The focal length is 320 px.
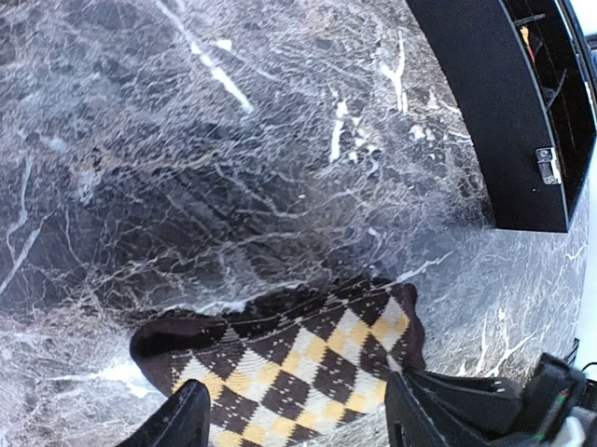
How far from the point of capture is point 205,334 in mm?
147

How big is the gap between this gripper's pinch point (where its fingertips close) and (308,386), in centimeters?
7.5

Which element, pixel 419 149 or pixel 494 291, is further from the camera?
pixel 494 291

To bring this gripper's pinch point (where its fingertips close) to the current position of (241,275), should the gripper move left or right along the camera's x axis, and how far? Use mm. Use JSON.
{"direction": "left", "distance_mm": 28}

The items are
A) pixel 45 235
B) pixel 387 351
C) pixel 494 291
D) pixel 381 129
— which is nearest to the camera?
pixel 45 235

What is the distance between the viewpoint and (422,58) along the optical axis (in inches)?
8.50

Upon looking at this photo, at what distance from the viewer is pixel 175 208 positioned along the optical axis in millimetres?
146

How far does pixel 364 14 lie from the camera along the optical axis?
0.191 metres

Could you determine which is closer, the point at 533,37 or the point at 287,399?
the point at 287,399

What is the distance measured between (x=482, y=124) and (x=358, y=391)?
226 millimetres

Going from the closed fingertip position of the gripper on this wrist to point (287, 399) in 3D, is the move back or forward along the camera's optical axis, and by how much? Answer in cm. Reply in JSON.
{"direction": "forward", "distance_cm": 6.4}

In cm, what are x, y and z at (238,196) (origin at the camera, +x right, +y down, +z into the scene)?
(-2.6, -1.4, 15.9)

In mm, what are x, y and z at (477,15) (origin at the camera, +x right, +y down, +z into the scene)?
(136, -152, 170)

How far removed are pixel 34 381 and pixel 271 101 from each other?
19.6 cm

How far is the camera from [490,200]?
26.1cm

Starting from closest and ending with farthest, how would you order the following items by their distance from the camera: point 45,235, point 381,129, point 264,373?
point 45,235 < point 264,373 < point 381,129

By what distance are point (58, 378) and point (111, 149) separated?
0.388ft

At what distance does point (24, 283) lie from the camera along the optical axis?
0.113 m

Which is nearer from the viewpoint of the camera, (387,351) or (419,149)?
(387,351)

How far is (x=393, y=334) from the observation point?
174 millimetres

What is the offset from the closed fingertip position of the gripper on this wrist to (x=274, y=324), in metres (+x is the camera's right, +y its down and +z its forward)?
(-0.010, -0.002, 0.068)

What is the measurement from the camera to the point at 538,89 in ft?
0.553

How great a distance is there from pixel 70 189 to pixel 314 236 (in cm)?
13.0

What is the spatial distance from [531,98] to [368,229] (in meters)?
0.161

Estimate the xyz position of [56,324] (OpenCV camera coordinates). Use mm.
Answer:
(-112, 48, 120)

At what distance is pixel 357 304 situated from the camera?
0.557 feet

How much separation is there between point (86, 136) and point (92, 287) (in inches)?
2.78
